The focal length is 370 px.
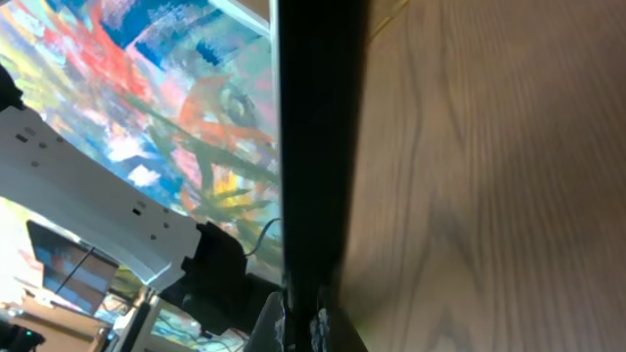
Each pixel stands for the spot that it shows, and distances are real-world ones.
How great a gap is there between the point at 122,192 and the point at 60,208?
0.161 ft

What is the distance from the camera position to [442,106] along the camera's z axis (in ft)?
1.365

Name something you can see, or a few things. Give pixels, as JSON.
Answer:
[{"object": "dark upright strip", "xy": [317, 128]}]

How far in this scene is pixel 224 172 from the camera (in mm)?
1190

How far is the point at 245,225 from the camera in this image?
141.3cm

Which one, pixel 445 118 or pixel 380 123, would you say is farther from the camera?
pixel 380 123

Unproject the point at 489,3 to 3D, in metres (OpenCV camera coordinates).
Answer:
(0.202, -0.199, 0.440)

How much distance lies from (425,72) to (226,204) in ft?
3.260

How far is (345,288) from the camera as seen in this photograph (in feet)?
1.311

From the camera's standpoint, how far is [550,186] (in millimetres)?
257

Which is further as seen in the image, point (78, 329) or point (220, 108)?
point (78, 329)

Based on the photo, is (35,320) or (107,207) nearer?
(107,207)

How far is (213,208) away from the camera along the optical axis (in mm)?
1365

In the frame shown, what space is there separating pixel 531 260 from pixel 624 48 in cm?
16.0

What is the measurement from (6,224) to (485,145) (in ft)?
8.495

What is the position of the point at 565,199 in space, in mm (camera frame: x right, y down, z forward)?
(161, 15, 244)

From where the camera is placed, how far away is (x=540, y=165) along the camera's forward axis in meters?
0.272

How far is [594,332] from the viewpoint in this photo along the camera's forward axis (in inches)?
7.67
